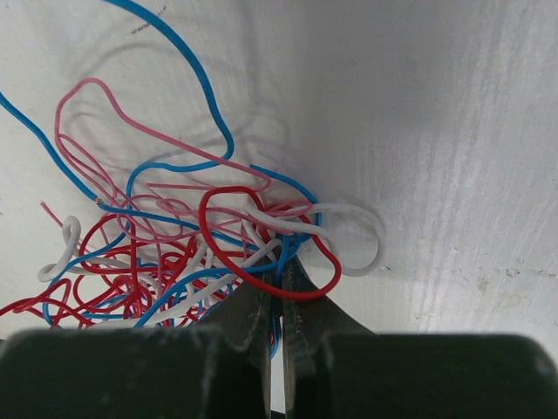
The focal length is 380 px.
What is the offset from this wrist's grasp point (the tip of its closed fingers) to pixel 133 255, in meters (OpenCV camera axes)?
(-0.063, 0.002, 0.015)

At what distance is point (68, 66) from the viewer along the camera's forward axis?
0.360ft

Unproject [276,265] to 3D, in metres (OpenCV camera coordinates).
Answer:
(-0.001, 0.018, 0.122)

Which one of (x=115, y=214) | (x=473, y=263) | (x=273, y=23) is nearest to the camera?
(x=273, y=23)

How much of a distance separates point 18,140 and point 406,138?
14.2cm

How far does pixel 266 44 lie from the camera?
0.291 feet

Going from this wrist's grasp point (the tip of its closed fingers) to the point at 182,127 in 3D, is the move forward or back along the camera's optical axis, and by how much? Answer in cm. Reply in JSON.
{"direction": "back", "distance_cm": 3.4}

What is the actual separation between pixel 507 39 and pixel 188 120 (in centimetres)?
8.3

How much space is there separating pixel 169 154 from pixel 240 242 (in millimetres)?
42

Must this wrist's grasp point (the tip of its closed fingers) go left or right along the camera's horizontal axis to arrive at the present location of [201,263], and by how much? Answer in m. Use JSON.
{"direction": "left", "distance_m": 0.031}

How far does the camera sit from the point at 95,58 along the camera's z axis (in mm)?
105

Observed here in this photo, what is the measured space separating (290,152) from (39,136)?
0.096m

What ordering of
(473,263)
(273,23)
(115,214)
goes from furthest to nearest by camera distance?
(115,214) > (473,263) > (273,23)

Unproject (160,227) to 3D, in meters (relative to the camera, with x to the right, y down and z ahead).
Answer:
(-0.049, 0.007, 0.156)

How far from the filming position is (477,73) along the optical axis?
0.080 m

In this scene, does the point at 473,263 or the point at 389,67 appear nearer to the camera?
the point at 389,67

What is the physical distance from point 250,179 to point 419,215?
54 millimetres

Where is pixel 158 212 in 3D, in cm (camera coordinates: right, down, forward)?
(-4.8, 0.1, 14.9)

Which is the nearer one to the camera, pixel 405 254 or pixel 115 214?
pixel 405 254

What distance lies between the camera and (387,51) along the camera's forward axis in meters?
0.082

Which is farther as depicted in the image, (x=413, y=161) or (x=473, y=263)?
(x=473, y=263)

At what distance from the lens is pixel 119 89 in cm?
11.1

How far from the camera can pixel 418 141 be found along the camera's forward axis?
0.097 meters

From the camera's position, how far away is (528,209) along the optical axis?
0.103 meters

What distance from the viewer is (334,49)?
85 mm

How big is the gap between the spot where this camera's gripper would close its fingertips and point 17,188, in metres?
0.124

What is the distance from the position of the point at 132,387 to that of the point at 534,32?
8.9cm
